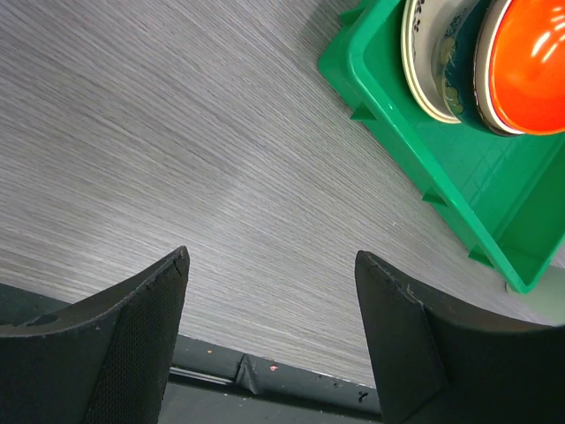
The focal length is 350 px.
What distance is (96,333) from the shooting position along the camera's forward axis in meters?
0.07

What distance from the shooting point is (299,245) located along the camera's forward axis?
305 mm

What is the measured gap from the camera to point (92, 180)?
0.711 feet

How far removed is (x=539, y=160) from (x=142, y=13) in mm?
475

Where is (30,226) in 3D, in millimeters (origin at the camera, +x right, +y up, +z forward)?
(-154, -8, 208)

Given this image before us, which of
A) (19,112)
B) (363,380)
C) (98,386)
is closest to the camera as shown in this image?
(98,386)

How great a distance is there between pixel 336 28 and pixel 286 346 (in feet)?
0.92

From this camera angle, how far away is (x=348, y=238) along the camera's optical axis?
328mm

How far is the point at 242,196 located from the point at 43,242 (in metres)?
0.13

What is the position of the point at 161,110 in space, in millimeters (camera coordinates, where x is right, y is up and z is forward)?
(-79, 67, 223)

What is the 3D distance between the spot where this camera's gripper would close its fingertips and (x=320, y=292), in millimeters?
195

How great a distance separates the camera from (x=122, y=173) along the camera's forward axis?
0.22 metres

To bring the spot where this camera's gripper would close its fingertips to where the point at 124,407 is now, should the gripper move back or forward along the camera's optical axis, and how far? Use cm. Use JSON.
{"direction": "back", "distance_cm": 6.3}

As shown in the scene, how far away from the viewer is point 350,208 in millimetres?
320

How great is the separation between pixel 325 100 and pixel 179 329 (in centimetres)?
21.7

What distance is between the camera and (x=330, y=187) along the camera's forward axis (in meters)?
0.30

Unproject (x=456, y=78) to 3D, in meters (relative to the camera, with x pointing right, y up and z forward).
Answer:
(0.125, 0.098, 0.248)

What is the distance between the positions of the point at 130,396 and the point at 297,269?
22.9 centimetres

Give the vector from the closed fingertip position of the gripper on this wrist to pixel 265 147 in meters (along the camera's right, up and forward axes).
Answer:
(-0.010, 0.068, 0.114)

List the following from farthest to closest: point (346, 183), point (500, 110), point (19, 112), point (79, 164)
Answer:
1. point (346, 183)
2. point (500, 110)
3. point (79, 164)
4. point (19, 112)

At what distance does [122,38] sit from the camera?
202mm

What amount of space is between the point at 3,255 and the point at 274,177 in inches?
7.23

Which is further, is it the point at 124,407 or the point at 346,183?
the point at 346,183

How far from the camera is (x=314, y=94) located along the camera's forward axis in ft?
0.88

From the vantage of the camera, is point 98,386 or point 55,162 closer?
point 98,386

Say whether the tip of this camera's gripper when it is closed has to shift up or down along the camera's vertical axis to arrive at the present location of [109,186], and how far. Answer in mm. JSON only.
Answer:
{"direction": "up", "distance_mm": 36}

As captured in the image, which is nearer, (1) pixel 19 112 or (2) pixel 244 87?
(1) pixel 19 112
